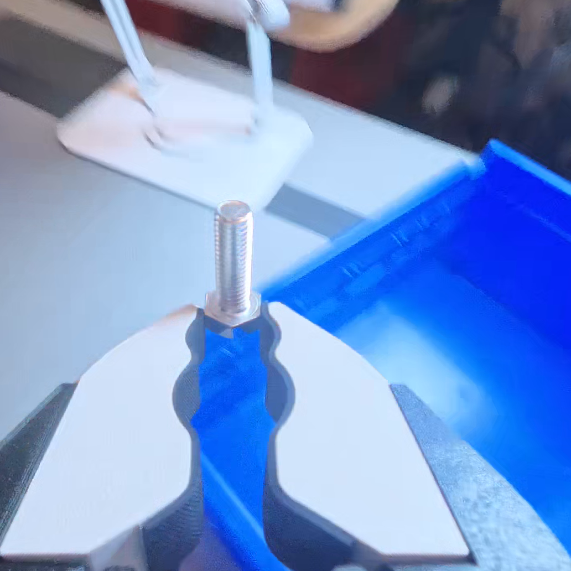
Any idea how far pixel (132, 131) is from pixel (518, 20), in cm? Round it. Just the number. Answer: 216
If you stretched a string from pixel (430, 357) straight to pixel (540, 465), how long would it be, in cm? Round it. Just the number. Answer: 10
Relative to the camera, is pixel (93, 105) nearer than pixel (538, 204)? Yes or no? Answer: No
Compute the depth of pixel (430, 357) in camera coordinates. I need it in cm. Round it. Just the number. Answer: 34
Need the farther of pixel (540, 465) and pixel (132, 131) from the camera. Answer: pixel (132, 131)
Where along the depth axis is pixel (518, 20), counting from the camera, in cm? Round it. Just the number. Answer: 210
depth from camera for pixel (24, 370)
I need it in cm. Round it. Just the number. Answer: 29
